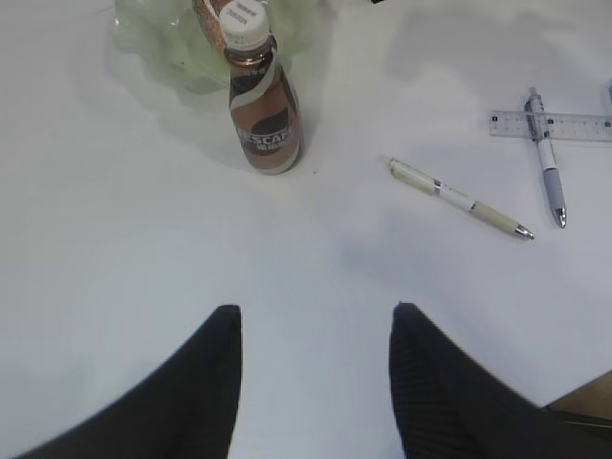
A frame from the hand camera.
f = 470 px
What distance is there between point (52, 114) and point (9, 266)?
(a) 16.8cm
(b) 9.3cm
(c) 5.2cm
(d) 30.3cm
a
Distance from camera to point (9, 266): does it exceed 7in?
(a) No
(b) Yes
b
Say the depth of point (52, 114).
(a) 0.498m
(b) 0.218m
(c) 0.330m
a
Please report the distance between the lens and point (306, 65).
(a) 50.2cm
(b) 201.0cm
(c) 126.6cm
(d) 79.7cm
a
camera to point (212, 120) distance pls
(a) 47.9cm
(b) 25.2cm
a
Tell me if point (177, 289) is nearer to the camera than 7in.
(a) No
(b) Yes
a
